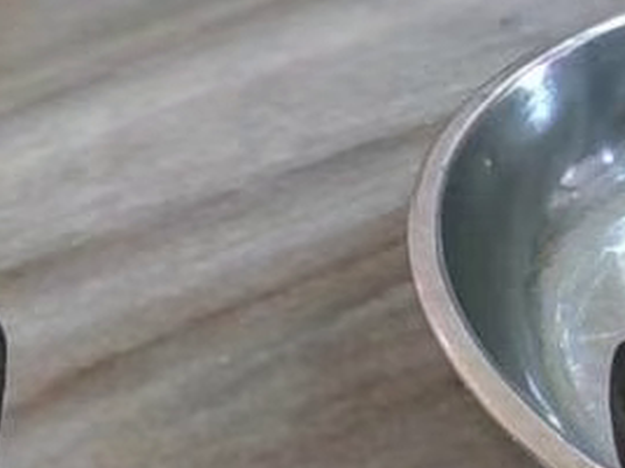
Compute the depth of pixel (234, 294) in camera coordinates. A rough figure will do. Answer: 0.20 m.
Check: pixel (225, 24) nearer than 0.4 m to camera? Answer: Yes.
Measure how far pixel (281, 157) and pixel (225, 24) are from each other. A rough figure will do. Answer: 0.09 m.
What depth would a depth sensor at the camera report for pixel (248, 431)? A rough figure will do. Answer: 0.16 m.
